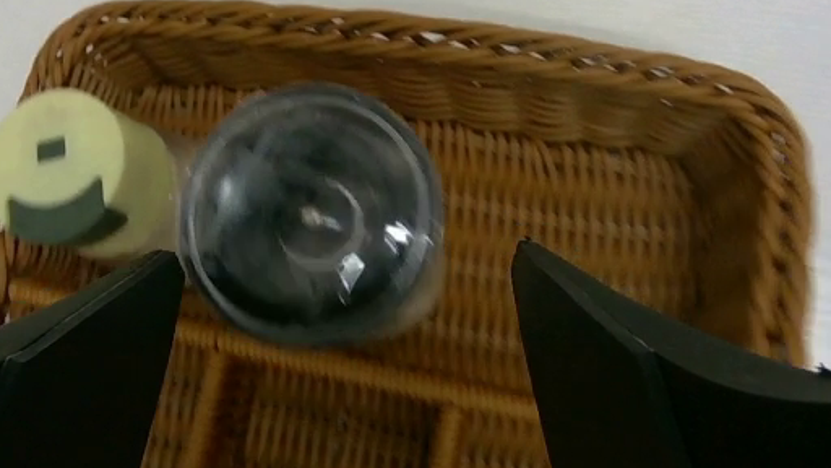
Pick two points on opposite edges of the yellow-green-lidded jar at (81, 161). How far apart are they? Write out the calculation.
Actual size ≈ 4.7 cm
Edge pixels: (75, 249), (86, 93)
Size in pixels = √((86 − 75)² + (249 − 93)²) = 156 px
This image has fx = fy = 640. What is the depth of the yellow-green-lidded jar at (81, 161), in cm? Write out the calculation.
Distance = focal length × actual size / size in pixels = 640 × 4.7 / 156 = 19.3 cm
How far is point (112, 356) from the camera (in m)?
0.112
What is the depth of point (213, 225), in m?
0.151
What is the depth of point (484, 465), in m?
0.251
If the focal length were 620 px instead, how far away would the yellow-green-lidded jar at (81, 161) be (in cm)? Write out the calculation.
Distance = focal length × actual size / size in pixels = 620 × 4.7 / 156 = 18.7 cm
